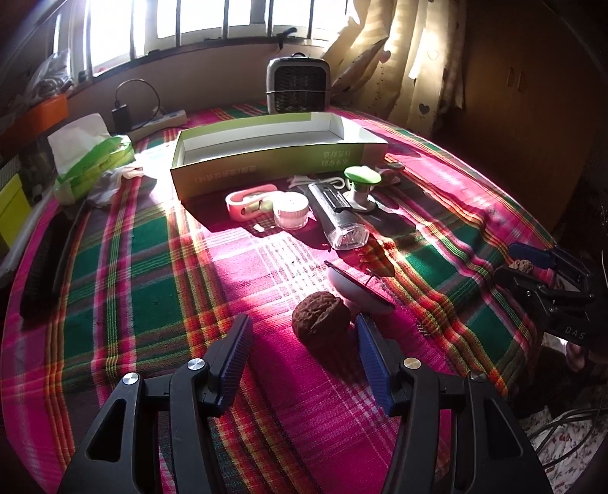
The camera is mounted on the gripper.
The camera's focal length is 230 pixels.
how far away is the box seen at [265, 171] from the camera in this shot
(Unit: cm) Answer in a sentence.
I'd estimate 21.5 cm.
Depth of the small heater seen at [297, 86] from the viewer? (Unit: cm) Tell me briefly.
Looks like 33.6 cm.
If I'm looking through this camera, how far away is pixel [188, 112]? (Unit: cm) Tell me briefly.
Maybe 51.0 cm.
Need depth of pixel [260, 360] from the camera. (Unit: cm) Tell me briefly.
Roughly 11.3 cm from the viewpoint.
